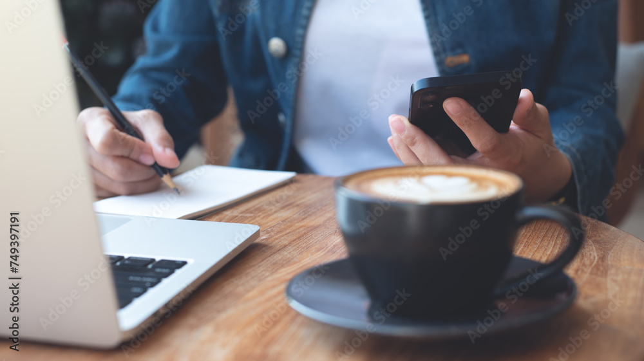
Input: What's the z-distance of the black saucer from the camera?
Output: about 44.7 centimeters
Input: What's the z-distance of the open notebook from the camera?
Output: about 69.8 centimeters
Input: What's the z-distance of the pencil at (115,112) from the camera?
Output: about 73.1 centimeters
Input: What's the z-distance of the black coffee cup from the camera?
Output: about 41.6 centimeters
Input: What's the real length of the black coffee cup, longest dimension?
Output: about 13.2 centimeters
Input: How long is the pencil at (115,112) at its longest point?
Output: about 18.1 centimeters
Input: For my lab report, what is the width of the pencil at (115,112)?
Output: about 0.7 centimeters
